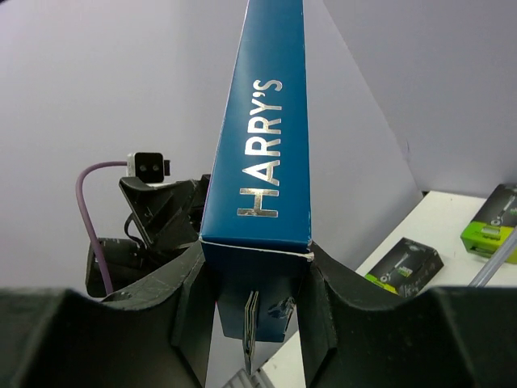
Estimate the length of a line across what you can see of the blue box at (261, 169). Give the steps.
Actual size ≈ 3.3 cm
Endpoints: (213, 171), (308, 169)
Size in pixels = sqrt((308 - 213)^2 + (171 - 169)^2) = 95 px
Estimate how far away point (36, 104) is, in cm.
57.7
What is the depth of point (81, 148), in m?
0.613
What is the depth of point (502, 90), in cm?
60.2
